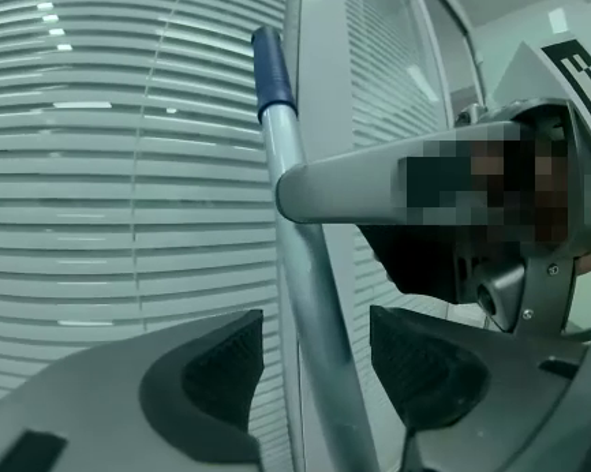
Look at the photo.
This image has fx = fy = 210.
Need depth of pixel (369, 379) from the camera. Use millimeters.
334 mm

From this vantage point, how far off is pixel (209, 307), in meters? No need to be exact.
0.20 m

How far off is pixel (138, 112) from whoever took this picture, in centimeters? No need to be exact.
15 cm

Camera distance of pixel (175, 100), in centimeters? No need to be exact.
16 cm

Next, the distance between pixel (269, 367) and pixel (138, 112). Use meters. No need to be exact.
0.32 m

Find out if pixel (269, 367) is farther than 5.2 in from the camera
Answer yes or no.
yes

